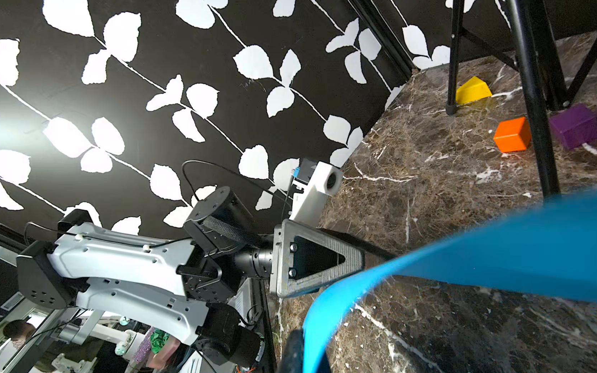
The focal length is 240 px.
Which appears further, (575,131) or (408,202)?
(408,202)

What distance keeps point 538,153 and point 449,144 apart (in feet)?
0.667

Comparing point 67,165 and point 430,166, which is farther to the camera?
point 67,165

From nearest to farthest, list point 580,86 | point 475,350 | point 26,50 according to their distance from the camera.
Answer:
point 475,350
point 580,86
point 26,50

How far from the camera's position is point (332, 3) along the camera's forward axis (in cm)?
64.9

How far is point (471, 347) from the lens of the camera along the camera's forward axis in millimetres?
237

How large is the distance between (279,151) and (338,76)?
257 millimetres

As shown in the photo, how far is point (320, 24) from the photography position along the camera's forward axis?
653 millimetres

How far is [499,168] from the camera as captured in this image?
32.8 cm

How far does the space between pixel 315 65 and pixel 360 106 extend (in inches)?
6.90

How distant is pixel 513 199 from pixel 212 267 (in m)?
0.370

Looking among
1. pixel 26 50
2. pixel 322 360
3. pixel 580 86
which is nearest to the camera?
pixel 322 360

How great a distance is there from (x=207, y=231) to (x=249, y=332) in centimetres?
30.5

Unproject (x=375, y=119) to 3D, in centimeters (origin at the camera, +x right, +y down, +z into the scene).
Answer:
(23.6, -19.1, 75.1)

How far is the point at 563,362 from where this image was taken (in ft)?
0.615

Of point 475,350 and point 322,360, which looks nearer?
point 322,360

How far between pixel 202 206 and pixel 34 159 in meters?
0.580

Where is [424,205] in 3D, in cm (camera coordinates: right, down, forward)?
(20.5, 3.0, 38.8)

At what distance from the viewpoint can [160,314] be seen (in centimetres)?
37.6

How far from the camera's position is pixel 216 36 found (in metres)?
0.600

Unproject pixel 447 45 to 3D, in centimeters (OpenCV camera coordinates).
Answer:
(34.7, -30.4, 57.4)

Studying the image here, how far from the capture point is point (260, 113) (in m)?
0.664

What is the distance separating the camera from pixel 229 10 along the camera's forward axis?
1.955 feet
